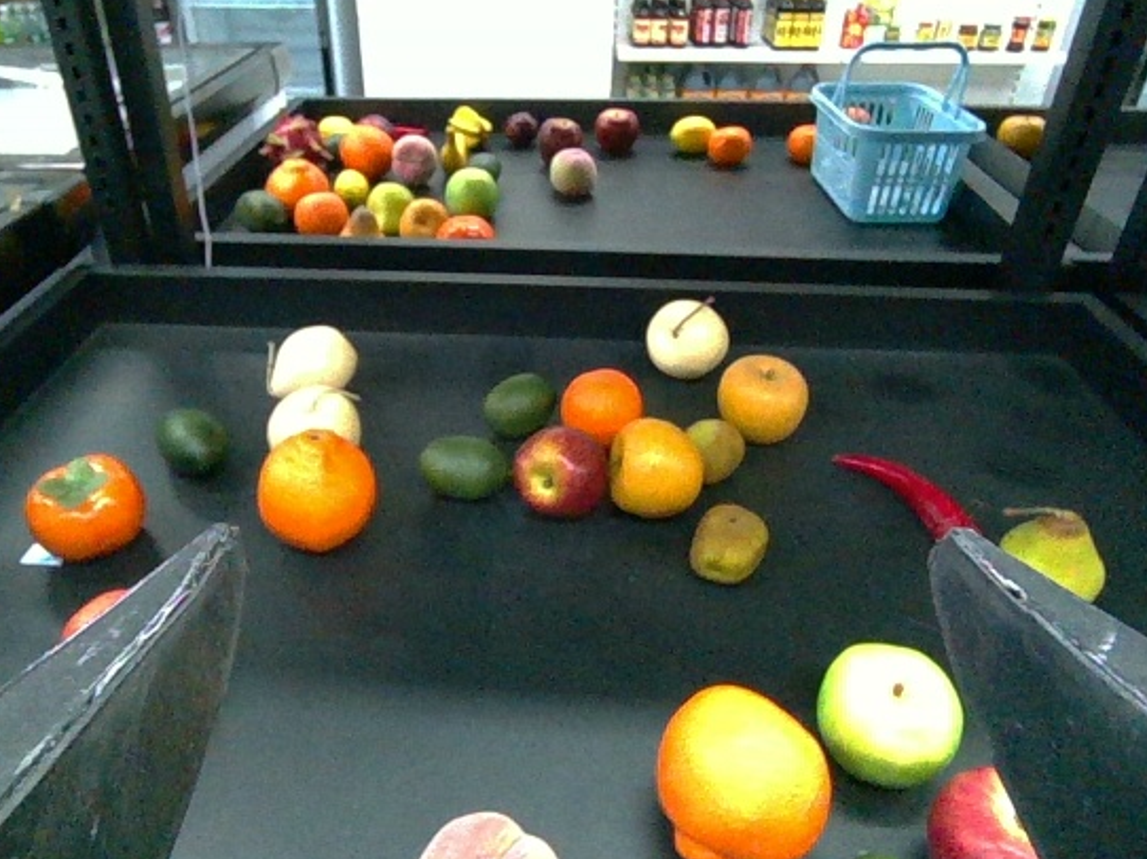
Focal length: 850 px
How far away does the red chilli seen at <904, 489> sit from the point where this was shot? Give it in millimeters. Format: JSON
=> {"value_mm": 749}
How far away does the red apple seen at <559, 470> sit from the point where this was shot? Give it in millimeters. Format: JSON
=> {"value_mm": 710}
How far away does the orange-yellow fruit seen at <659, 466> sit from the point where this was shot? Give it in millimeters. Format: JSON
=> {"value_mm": 713}
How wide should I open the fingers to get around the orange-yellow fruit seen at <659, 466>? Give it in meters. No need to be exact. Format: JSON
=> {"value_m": 0.08}
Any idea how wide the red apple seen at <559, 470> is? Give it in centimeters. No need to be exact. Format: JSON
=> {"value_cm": 8}
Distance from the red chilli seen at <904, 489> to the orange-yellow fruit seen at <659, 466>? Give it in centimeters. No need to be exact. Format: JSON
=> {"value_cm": 23}
